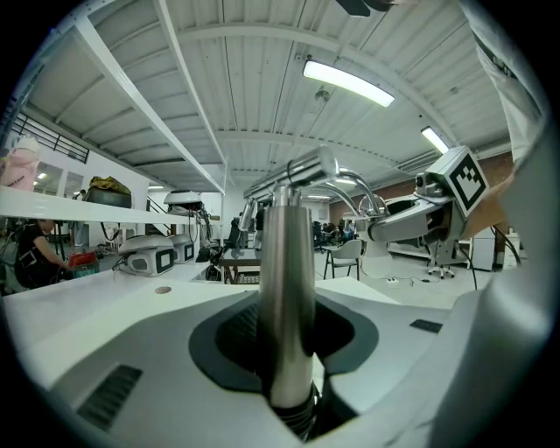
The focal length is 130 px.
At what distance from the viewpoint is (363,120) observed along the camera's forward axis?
1773 millimetres

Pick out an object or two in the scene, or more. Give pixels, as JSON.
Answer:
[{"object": "upright post", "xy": [288, 297]}]

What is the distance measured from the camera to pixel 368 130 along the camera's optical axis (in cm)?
201.2

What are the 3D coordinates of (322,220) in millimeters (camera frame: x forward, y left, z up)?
(4804, -1662, 74)

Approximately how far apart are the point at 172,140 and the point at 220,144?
266.0 centimetres

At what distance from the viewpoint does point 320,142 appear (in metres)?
2.514

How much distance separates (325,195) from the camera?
4553 mm

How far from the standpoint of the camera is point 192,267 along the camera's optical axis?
966 mm

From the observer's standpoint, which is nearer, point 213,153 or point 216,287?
point 216,287

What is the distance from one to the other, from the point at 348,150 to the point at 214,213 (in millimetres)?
4750

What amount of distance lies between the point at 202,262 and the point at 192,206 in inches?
21.45

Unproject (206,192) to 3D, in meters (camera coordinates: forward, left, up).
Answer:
(1.597, 0.950, 0.396)

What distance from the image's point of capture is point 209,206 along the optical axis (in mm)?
4700

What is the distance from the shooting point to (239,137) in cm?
225.1

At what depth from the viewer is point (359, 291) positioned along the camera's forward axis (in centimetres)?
37.3

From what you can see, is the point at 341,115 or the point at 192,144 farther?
the point at 341,115

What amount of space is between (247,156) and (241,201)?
6.207ft

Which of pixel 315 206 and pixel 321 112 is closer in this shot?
pixel 321 112
